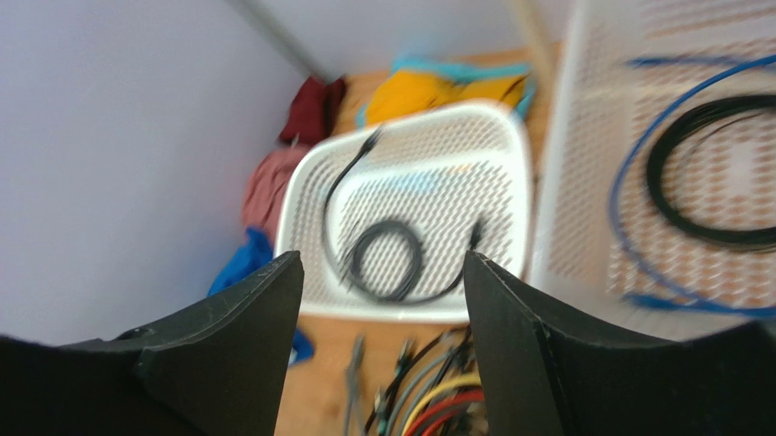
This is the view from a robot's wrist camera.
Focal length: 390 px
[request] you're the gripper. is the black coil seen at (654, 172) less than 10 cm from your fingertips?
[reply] no
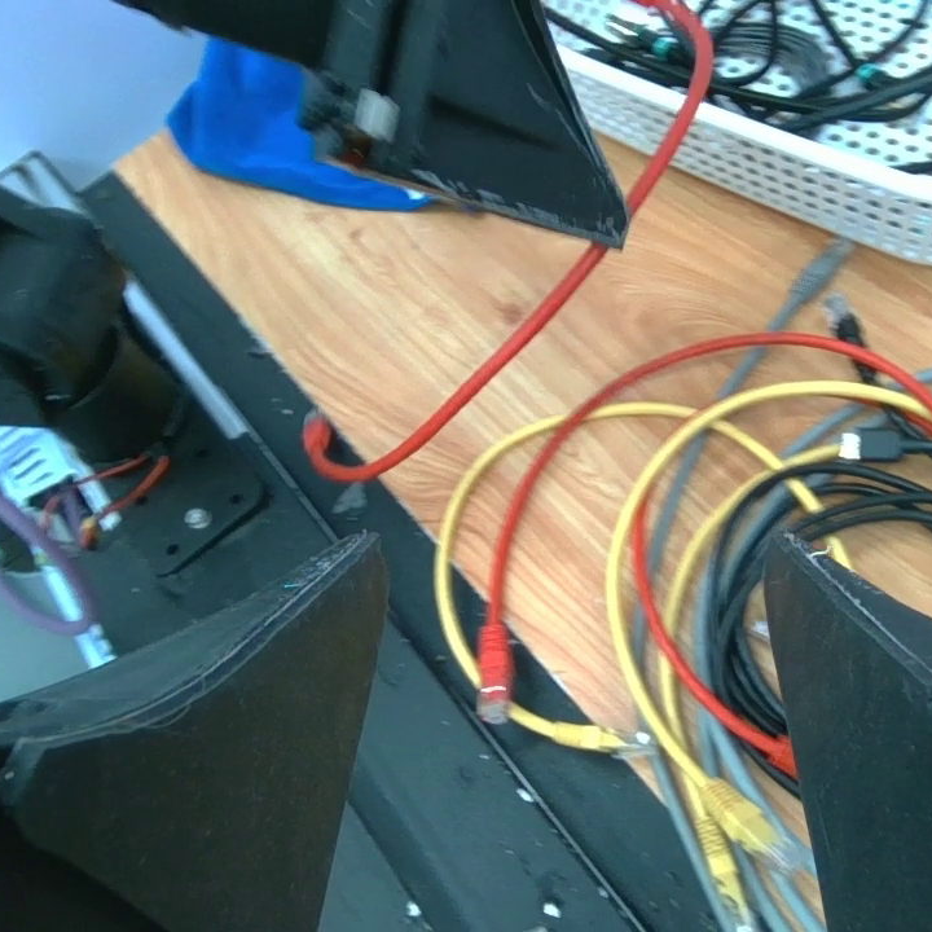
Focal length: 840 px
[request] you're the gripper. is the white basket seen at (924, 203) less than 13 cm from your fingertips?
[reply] no
